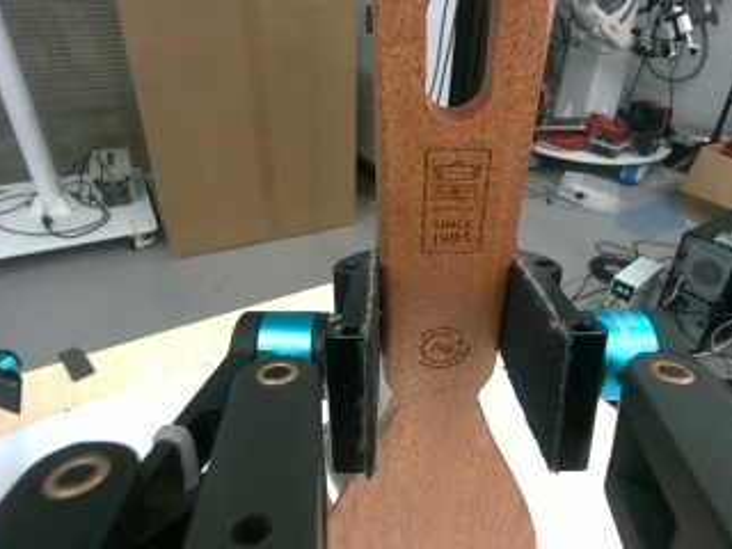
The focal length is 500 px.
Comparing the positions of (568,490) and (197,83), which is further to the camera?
(197,83)

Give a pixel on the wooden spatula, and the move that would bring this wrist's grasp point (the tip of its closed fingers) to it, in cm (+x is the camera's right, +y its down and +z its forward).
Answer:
(456,344), offset (0.3, 0.7, -1.5)

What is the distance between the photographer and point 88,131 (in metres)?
2.196

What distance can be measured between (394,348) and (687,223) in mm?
2637

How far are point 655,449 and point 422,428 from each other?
52 millimetres

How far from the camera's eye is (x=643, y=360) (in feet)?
0.221

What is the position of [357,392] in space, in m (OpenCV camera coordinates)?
(-0.001, 0.017, 0.074)

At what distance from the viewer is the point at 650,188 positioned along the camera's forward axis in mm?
2585

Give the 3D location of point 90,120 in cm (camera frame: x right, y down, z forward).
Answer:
(-118.0, -66.4, 218.3)

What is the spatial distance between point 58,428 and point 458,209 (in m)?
0.473

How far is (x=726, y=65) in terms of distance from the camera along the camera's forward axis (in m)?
2.598

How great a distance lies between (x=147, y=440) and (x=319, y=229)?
168.5cm

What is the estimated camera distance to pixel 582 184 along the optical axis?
2542mm

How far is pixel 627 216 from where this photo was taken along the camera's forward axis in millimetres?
2300

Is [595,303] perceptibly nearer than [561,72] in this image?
Yes

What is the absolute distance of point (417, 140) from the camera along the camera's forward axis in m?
0.081

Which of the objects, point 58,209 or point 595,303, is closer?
point 595,303

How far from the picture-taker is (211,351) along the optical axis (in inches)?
20.96
